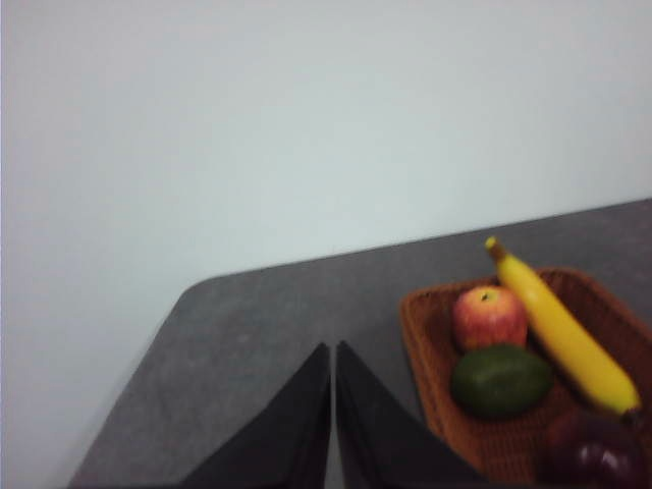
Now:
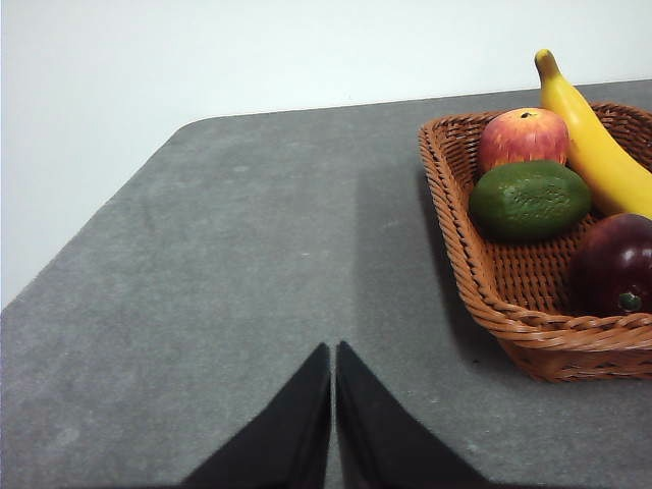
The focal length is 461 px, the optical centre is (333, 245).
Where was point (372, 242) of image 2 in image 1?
hidden
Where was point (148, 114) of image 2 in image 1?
[153, 281]
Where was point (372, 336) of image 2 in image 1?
out of view
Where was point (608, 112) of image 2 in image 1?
[557, 276]
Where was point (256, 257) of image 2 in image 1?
hidden
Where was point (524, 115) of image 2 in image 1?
[484, 297]
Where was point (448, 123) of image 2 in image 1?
[423, 297]
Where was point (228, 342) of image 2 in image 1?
out of view
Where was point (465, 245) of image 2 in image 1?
hidden
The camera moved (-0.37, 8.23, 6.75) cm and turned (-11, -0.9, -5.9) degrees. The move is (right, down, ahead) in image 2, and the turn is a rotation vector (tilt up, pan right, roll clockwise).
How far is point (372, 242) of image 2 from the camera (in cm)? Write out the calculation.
Match in image 1: hidden, so can't triangulate
Depth by eye ≈ 37.9 cm
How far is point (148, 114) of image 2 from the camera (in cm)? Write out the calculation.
Match in image 1: (153, 281)
Lens distortion: small
With the camera's turn undone = (153, 281) rotated by (11, 0.9, 5.9) degrees = (162, 174)
Shift in y = 174 - 114 = 60 px
Pixels from centre = 174 - 245 = -71 px
Depth = (focal length * move down - pixels from centre * move ahead) / shift = (461 * 8.23 - (-71) * 6.75) / 60 = (3794.03 - (-479.25)) / 60 = 4273.28 / 60 = 71.2 cm
